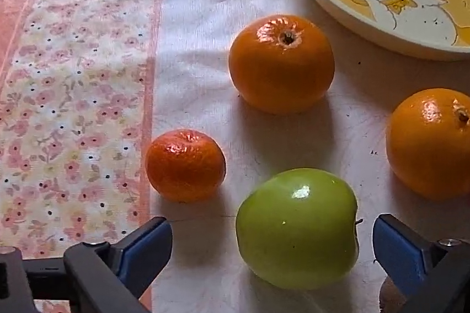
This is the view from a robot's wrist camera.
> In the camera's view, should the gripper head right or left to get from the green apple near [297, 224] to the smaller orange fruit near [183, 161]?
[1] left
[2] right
1
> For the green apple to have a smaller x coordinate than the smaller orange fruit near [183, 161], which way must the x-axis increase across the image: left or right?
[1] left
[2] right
1
